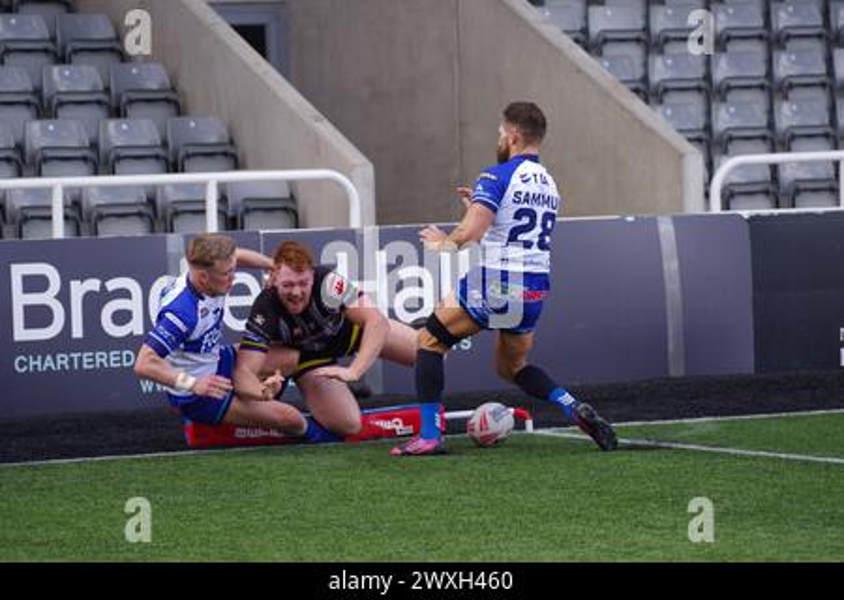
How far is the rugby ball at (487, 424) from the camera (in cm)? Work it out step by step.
Endpoints: (466, 424), (514, 424)
Physical size: about 25.3 cm
Size in the image = 514 - 466 = 48 px
Focal length: about 2260 px
Distance = focal length * physical size / size in the image = 2260 * 25.3 / 48 = 1191.2 cm
